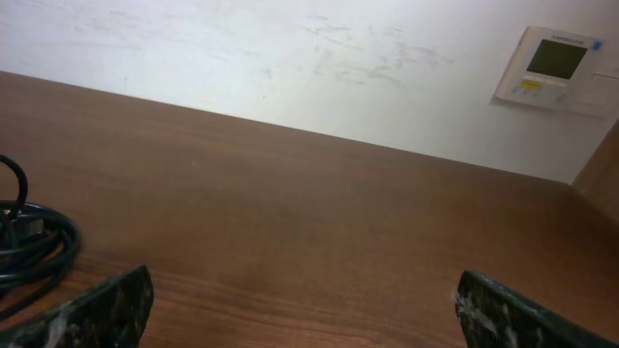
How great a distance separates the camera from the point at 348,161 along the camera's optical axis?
55.7cm

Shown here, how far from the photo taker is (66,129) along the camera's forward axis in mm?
469

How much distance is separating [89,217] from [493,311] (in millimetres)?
373

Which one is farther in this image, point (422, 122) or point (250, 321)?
point (422, 122)

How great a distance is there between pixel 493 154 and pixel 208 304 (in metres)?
0.62

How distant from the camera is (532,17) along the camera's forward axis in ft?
1.70

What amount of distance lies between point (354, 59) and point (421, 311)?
42.8 centimetres

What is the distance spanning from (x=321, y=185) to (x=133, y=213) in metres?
0.25

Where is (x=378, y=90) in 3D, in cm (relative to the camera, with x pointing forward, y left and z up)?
(59.0, -13.5, 15.5)

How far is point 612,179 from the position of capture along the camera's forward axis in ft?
1.95

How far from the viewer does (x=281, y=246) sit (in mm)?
347

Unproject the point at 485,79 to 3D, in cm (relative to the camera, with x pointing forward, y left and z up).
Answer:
(57.2, -32.8, 17.1)

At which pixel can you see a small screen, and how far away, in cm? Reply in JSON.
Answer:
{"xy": [551, 66], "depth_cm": 54.8}

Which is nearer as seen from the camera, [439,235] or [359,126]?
[439,235]

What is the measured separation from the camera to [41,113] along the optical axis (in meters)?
0.49

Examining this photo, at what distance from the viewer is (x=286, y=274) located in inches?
12.38

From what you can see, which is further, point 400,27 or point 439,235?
point 400,27

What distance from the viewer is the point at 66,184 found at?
364 mm
